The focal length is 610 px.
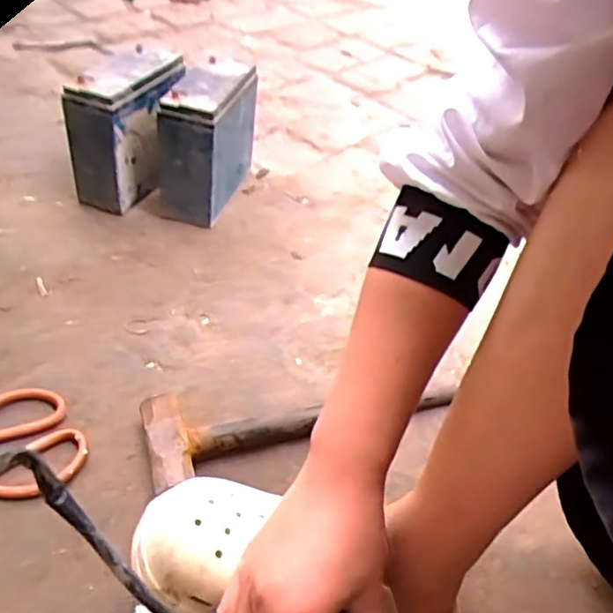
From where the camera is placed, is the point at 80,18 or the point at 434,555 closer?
the point at 434,555

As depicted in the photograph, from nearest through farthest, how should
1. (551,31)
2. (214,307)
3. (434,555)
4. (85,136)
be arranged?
(551,31)
(434,555)
(214,307)
(85,136)

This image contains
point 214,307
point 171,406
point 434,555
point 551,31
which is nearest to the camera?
point 551,31

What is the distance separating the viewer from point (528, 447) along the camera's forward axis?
352 millimetres

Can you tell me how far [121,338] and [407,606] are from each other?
1.318 ft

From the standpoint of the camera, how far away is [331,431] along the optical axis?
1.190 ft

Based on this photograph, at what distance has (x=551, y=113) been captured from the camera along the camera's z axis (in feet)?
0.890

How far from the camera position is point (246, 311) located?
71.4cm

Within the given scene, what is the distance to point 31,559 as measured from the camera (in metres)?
0.478

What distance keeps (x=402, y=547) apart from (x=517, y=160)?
0.820ft

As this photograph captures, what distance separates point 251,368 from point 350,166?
472mm

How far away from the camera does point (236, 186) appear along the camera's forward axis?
95.4 cm

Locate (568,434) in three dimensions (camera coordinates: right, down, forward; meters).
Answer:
(0.145, 0.071, 0.340)

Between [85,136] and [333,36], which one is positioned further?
[333,36]

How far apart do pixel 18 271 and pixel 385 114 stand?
0.740 metres

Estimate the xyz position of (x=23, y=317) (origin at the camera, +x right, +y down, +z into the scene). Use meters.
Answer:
(-0.319, 0.013, 0.686)

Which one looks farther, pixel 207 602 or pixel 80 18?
pixel 80 18

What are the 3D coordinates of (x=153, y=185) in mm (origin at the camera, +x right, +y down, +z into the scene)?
(-221, -174, 879)

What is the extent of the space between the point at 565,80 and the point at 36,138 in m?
0.925

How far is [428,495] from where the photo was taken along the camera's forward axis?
392 mm

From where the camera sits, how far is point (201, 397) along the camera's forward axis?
2.022ft

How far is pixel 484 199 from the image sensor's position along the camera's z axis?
0.343 meters

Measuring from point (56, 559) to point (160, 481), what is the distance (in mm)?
97
